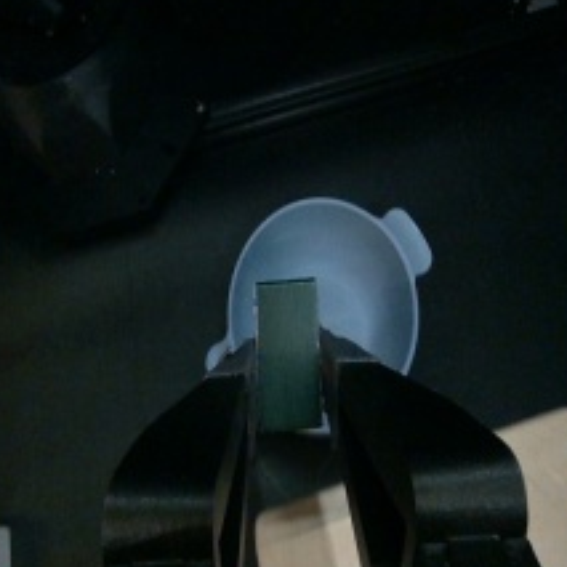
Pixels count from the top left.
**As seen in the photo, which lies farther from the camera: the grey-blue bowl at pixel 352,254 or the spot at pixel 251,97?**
spot at pixel 251,97

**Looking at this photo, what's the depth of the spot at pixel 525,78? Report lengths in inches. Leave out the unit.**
16.1

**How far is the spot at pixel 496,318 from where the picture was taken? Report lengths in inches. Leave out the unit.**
12.8

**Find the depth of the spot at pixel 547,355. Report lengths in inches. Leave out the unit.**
12.4

